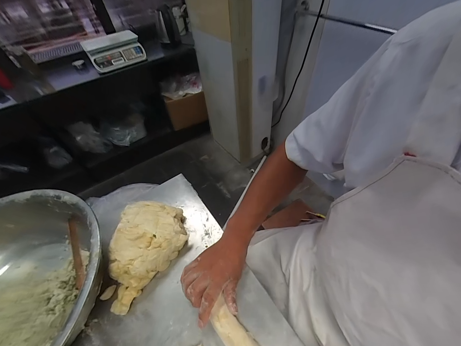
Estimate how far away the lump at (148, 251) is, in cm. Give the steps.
Edge pixels: (179, 208), (111, 312)
Physical span ~ 26.8 cm
Apparent span = sqrt((179 - 111)**2 + (312 - 208)**2) = 124 px
Focal length ~ 200 px
Depth = focal length * physical span / apparent span = 200 * 26.8 / 124 = 43.2 cm
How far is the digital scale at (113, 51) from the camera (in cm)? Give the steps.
Edge pixels: (89, 58), (139, 43)
Physical span ~ 36.9 cm
Apparent span = sqrt((139 - 89)**2 + (58 - 43)**2) = 52 px
Depth = focal length * physical span / apparent span = 200 * 36.9 / 52 = 141.9 cm
